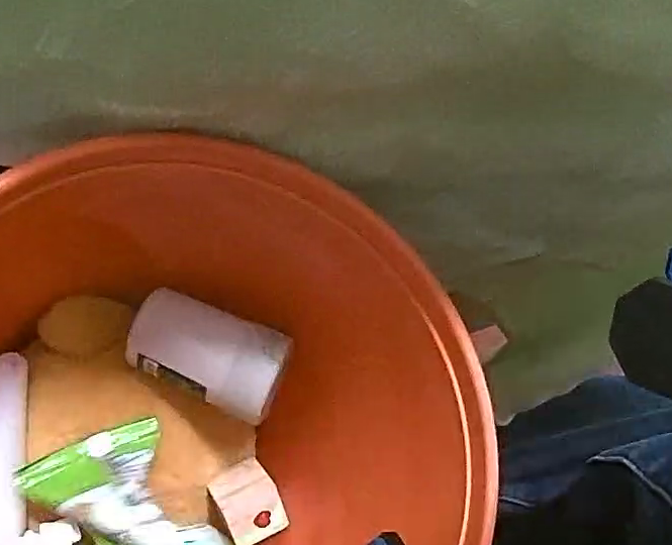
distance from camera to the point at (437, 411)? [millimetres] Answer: The point at (437, 411) sits about 265 millimetres away.
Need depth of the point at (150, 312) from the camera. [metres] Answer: Looks like 0.310 metres.
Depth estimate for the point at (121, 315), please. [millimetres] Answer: Roughly 324 millimetres from the viewpoint.
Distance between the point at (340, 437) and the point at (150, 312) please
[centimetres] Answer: It comes to 12.1 centimetres.
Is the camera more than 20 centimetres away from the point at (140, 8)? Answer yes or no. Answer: no
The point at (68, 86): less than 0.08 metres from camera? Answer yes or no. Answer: no
